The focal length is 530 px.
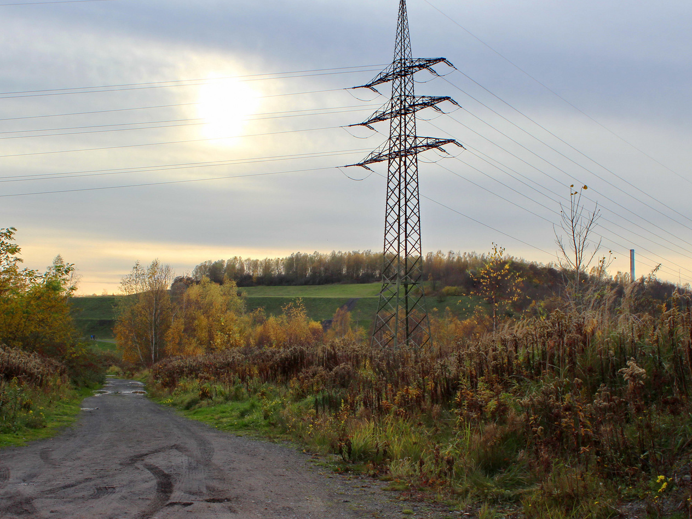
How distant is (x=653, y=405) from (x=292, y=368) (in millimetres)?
13734

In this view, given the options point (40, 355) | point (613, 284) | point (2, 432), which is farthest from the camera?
point (40, 355)

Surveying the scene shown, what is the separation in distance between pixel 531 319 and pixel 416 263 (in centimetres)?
1246

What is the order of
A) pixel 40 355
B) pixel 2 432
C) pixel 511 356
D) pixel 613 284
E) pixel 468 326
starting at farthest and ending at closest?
pixel 468 326 → pixel 40 355 → pixel 613 284 → pixel 2 432 → pixel 511 356

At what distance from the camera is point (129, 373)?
5758 centimetres

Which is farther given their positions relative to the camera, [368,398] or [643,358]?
[368,398]

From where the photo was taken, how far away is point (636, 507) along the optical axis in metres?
4.77

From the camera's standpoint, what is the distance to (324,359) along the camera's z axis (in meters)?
17.1

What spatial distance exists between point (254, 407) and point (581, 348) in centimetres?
950

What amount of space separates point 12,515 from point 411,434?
5.29 meters

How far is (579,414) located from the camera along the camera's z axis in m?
5.87

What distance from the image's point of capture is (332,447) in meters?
9.12

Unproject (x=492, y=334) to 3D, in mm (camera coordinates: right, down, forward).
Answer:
(2914, 1486, 10614)

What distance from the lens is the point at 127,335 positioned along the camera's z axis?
197 feet

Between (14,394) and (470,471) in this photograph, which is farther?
(14,394)

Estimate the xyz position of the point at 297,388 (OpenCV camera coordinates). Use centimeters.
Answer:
(-137, 362, 1488)

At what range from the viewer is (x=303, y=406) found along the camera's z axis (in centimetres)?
1311

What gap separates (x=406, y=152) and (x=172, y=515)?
20428mm

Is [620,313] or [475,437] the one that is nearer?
[475,437]

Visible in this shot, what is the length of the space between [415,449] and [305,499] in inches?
87.8

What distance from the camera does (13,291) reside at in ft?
80.3

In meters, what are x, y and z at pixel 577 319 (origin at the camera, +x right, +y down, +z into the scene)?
(3.92, 1.02, 9.09)

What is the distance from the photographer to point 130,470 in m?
7.23
